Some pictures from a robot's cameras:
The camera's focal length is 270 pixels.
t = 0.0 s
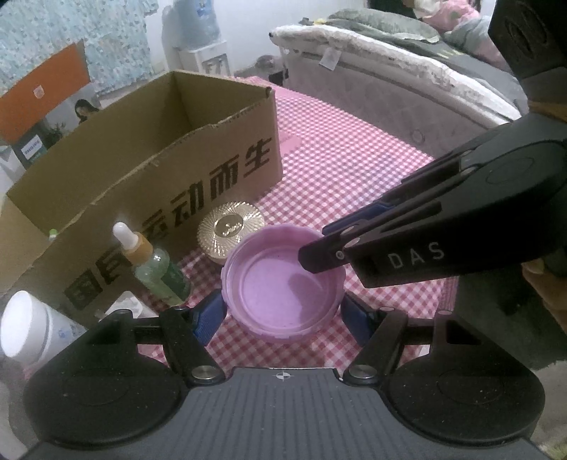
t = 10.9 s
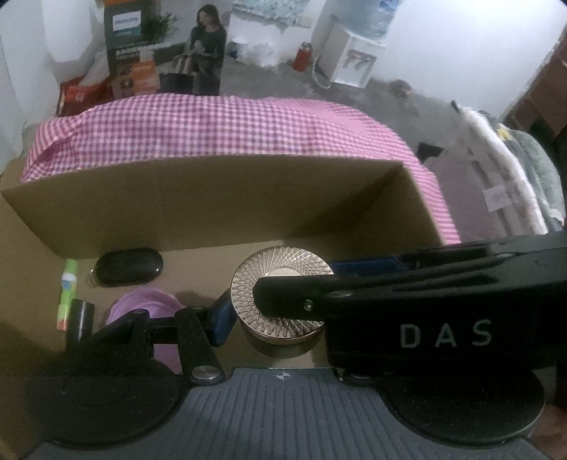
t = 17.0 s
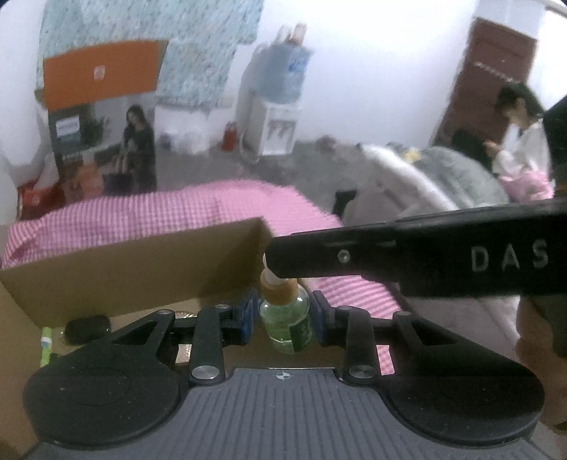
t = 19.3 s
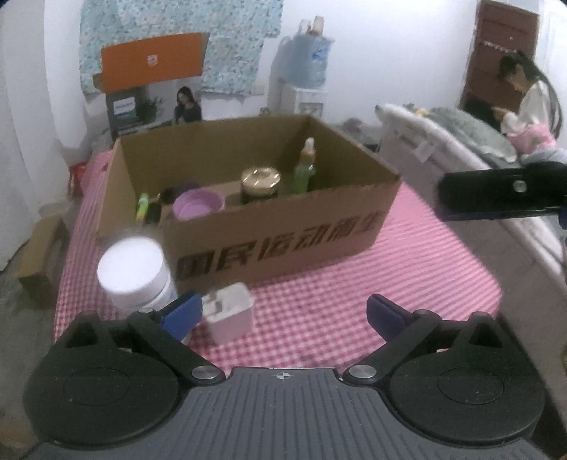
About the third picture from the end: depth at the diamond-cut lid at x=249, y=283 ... 0.13 m.
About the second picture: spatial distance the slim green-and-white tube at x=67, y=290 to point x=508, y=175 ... 0.71 m.
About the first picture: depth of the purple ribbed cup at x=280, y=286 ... 0.15 m.
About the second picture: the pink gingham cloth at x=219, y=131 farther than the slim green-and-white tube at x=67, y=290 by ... 0.13 m.
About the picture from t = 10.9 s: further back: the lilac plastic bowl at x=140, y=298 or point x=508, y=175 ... Point x=508, y=175.
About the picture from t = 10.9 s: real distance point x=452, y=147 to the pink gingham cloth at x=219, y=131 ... 0.58 m.
